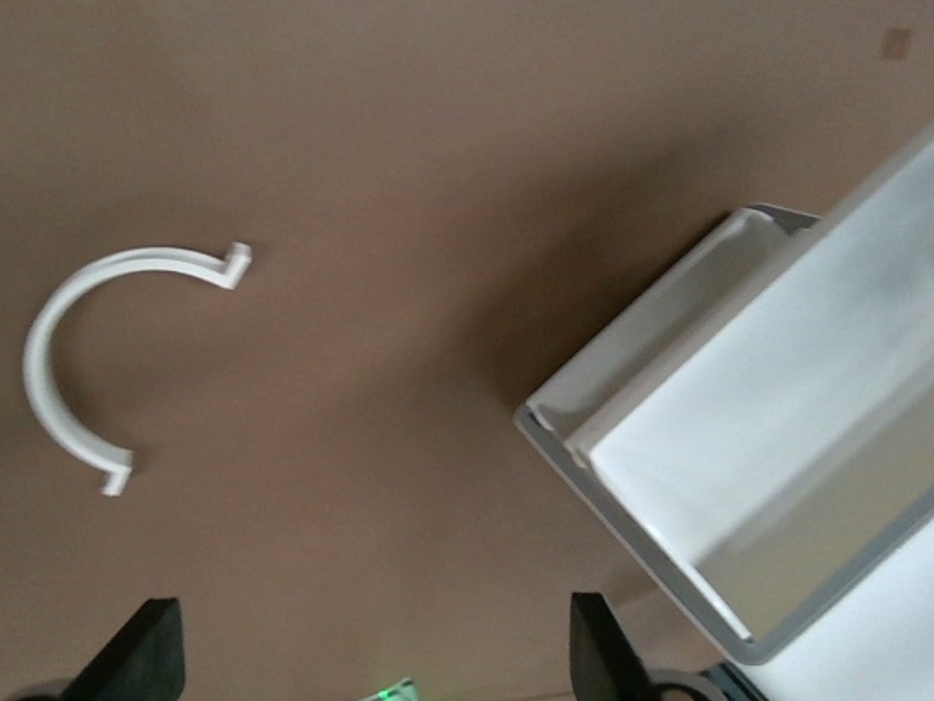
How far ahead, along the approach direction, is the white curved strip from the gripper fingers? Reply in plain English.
To be level with the white curved strip, the gripper must still advance 0.267 m.
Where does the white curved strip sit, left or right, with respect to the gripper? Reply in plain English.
To bring the tool in line with the white curved strip, nudge it left.
